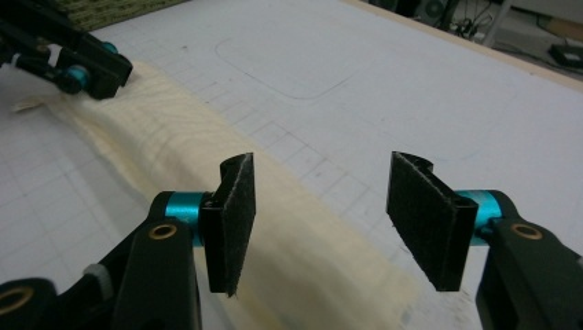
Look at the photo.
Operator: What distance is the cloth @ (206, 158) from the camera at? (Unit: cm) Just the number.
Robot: 18.8
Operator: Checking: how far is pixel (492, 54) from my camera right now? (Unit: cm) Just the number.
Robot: 35.9
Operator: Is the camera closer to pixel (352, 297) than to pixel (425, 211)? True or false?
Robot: false
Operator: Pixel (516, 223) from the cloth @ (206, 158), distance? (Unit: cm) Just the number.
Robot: 16.1
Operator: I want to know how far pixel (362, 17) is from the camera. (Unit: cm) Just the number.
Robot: 40.1
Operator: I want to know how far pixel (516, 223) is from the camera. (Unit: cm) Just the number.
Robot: 6.7
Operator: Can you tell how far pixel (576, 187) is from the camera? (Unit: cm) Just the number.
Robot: 21.8
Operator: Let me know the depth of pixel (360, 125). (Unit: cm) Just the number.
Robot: 25.3
